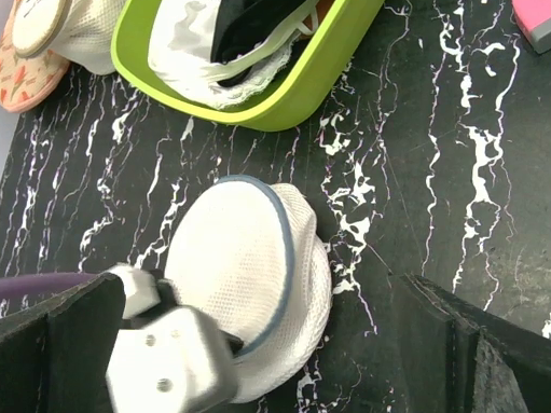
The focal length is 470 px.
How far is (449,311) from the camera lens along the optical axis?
0.349ft

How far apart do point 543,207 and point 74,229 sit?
524mm

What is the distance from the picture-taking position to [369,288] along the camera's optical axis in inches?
14.75

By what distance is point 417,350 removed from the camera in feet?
0.404

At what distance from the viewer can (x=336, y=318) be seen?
38.1 cm

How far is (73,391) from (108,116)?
0.573 meters

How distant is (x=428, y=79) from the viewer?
0.399 metres

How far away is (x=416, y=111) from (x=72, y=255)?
0.444 metres

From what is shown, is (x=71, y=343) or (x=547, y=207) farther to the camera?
(x=547, y=207)

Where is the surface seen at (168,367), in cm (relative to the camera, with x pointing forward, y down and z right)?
(18.2, 6.4, -4.2)

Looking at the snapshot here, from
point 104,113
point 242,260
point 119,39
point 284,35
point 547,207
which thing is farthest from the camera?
point 104,113

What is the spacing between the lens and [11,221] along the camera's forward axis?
0.688 meters

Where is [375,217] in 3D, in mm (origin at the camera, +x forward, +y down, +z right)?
(389, 9, 84)

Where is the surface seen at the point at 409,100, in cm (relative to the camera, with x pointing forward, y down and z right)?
(40.3, -9.0, 11.5)

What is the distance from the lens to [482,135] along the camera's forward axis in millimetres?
361

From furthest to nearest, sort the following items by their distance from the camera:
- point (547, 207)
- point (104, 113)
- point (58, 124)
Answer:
1. point (58, 124)
2. point (104, 113)
3. point (547, 207)

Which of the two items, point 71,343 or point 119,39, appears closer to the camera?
point 71,343

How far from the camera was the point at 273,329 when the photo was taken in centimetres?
34.6

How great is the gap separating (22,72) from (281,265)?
549 millimetres

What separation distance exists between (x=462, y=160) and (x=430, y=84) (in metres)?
0.075

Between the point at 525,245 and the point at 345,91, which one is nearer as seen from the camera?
the point at 525,245

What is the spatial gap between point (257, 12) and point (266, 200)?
157mm

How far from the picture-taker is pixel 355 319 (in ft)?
1.223
